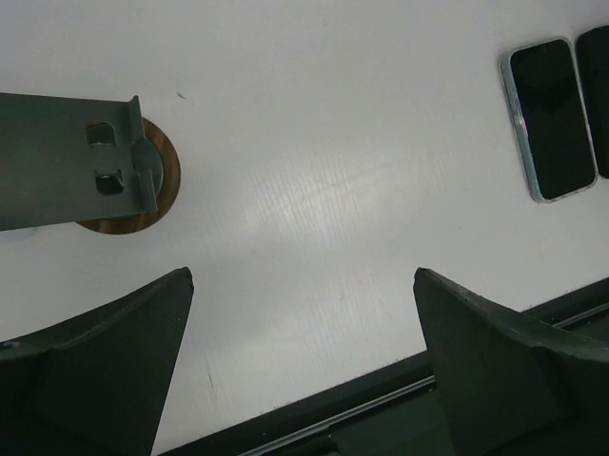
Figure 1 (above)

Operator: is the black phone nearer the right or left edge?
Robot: Right
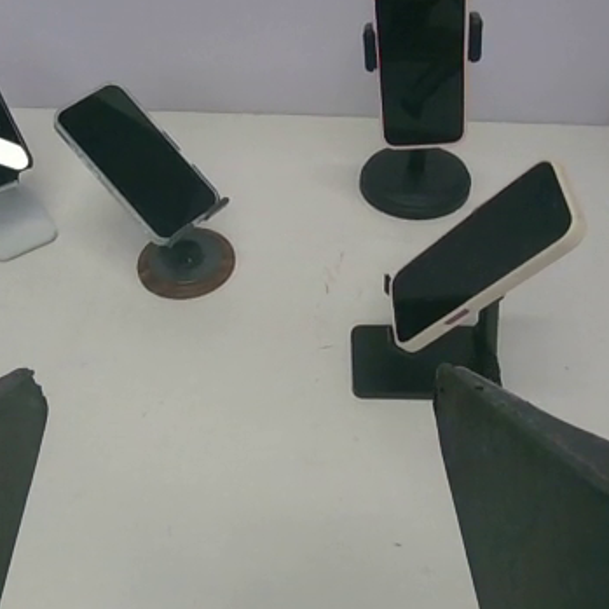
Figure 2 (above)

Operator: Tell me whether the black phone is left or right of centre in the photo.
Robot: Left
